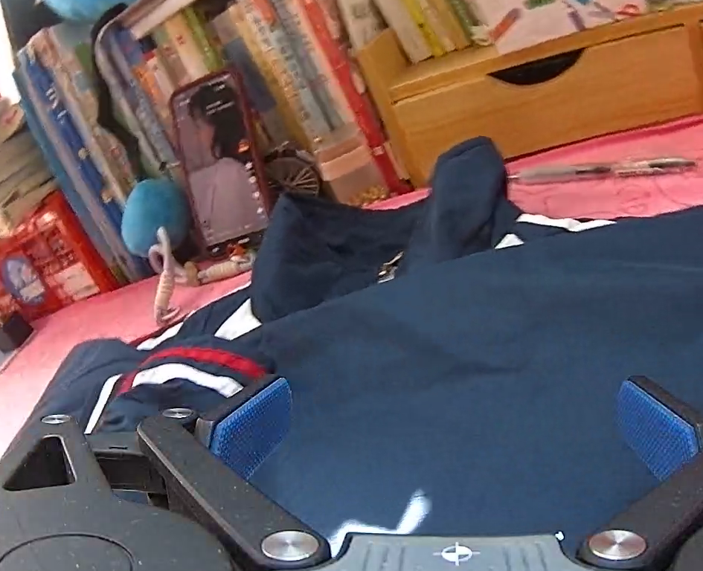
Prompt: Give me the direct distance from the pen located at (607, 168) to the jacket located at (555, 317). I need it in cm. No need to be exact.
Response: 17 centimetres.

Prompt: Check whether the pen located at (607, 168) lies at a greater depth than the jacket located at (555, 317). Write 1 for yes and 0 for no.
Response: 1

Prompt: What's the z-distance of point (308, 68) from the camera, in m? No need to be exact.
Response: 0.47 metres.

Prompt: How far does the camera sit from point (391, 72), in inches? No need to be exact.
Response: 17 inches.

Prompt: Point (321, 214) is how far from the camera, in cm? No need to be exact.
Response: 40 centimetres.

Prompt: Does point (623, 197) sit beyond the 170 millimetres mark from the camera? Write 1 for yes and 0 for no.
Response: 1

